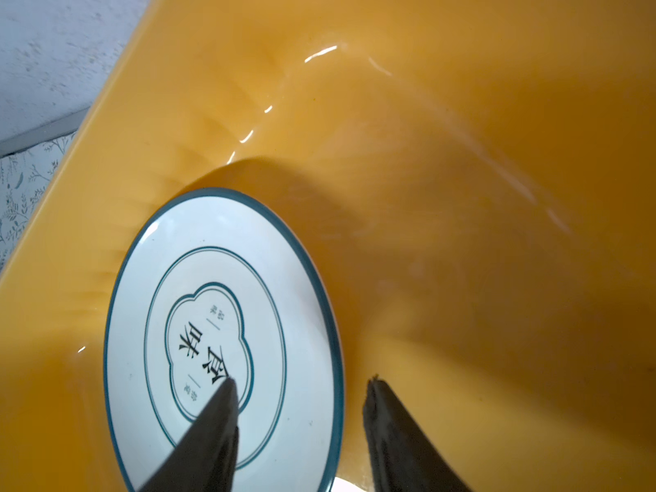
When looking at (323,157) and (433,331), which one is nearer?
(433,331)

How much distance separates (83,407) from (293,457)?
0.21 meters

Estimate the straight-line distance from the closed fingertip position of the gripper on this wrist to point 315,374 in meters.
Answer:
0.02

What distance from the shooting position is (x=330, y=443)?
0.361ft

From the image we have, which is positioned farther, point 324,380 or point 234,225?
point 234,225

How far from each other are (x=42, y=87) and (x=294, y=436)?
41.6cm

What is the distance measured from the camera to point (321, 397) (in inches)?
4.48

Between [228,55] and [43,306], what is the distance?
20.0 cm

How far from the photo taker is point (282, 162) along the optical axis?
150mm

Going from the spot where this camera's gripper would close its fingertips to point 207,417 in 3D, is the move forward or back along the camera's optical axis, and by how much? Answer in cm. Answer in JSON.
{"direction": "back", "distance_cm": 2.2}

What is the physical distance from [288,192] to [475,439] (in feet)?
0.42

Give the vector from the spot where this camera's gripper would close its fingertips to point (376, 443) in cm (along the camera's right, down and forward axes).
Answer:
(2.4, 0.9, -0.7)

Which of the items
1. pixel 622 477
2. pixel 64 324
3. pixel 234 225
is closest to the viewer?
pixel 622 477

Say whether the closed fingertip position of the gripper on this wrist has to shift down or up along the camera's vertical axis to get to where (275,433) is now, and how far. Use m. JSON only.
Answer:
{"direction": "down", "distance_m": 0.031}

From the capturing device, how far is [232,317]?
14.5cm

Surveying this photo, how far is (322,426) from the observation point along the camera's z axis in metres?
0.11

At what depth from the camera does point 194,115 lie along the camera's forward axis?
13.8 centimetres

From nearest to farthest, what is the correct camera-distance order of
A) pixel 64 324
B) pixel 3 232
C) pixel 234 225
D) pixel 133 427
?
pixel 234 225 → pixel 133 427 → pixel 64 324 → pixel 3 232

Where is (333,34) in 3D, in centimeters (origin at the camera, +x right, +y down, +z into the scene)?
(0.2, -9.3, 12.7)

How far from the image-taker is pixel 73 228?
5.84 inches

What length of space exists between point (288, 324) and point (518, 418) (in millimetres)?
92

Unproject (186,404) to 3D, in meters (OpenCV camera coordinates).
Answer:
(-0.083, 0.086, 0.155)

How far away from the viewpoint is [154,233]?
162 millimetres

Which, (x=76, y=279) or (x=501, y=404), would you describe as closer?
(x=501, y=404)

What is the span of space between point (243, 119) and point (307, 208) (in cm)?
6.2

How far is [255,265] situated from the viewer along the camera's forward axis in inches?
5.35

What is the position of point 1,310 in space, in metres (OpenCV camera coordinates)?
(-0.210, 0.039, 0.159)
